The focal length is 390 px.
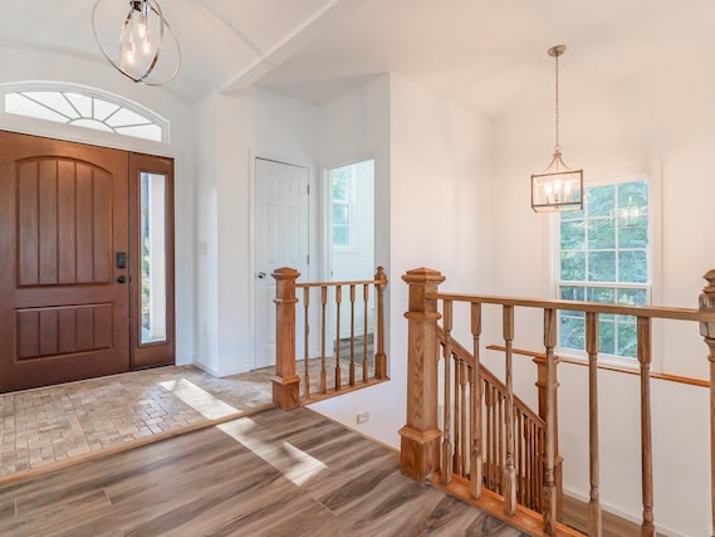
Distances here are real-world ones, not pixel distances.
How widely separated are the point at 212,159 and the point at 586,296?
3.97 meters

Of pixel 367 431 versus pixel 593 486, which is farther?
pixel 367 431

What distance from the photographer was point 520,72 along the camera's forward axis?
3625 millimetres

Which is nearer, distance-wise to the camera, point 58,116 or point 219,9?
point 219,9

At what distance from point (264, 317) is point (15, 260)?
1977 millimetres

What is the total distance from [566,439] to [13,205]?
17.7 ft

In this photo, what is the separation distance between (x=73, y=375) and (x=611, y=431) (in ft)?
16.0

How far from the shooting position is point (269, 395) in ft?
9.97

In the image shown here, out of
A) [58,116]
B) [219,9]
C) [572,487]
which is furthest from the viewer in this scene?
[572,487]

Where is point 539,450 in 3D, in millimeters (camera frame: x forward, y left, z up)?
(3181, -1483, -1481)

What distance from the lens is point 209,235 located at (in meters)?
3.68

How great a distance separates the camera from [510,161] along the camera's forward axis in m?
4.67

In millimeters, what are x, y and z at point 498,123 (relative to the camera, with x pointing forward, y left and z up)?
(4760, -1712, 1753)

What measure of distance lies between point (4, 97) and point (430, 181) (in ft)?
11.7

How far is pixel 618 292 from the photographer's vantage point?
388cm

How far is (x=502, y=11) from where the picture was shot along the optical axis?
108 inches

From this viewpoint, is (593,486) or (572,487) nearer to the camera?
(593,486)

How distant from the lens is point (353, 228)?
18.2 feet

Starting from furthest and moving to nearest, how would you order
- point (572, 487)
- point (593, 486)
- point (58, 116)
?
point (572, 487) → point (58, 116) → point (593, 486)

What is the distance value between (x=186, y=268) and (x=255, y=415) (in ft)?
6.22

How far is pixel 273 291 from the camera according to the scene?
3925 mm

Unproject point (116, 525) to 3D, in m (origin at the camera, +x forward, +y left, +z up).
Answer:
(1.60, 0.97, -1.03)

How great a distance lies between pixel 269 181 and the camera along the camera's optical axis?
3893 millimetres
